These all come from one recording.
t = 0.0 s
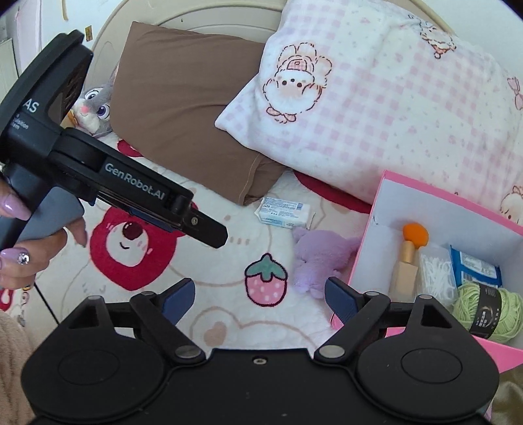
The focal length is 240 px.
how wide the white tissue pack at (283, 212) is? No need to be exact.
I'd estimate 45 millimeters.

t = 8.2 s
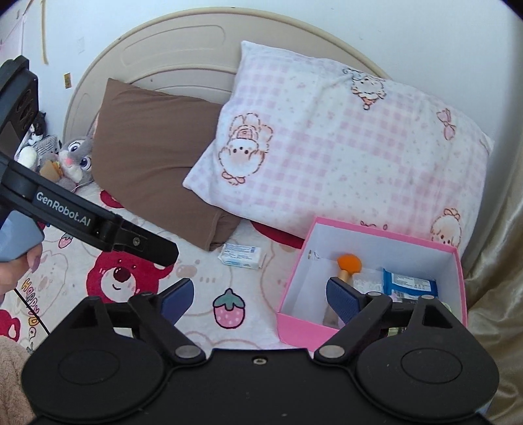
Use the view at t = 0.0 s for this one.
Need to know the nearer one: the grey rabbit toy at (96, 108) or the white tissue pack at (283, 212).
It looks like the white tissue pack is nearer.

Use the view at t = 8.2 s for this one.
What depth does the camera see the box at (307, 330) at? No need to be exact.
That's 303 millimeters.

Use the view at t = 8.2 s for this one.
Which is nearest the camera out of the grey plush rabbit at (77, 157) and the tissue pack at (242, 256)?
the tissue pack

